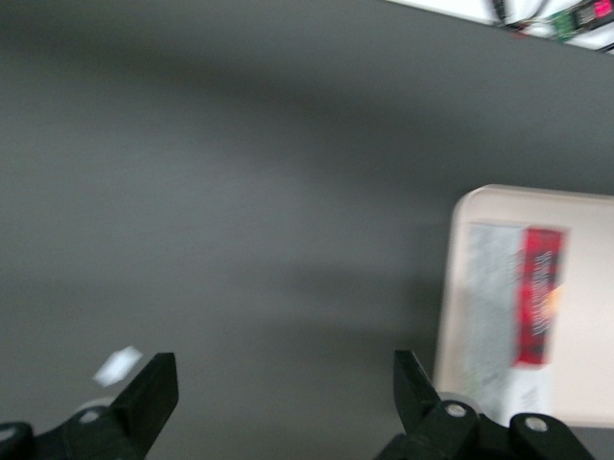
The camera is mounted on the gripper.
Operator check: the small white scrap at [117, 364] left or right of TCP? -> left
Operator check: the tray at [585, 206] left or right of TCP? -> right
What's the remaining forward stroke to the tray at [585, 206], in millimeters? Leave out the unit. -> 271
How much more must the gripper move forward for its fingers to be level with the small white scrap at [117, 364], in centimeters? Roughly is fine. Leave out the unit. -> 21
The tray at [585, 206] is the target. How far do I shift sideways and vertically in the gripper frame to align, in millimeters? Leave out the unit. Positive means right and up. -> [331, 41]
